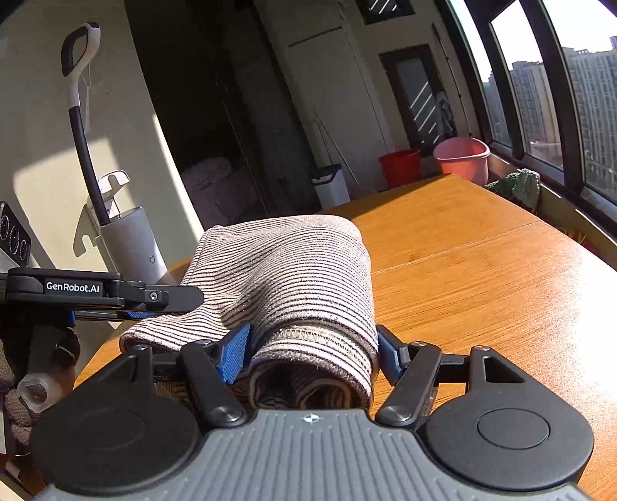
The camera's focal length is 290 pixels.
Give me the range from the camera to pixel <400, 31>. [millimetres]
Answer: around 1713 mm
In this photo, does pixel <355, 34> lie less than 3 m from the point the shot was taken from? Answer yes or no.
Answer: yes
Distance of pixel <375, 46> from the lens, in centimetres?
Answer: around 184.5 cm
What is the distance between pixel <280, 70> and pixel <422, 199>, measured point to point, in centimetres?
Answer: around 238.8 cm
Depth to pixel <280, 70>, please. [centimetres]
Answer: around 211.4 cm
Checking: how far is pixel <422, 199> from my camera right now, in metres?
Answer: around 0.399 m
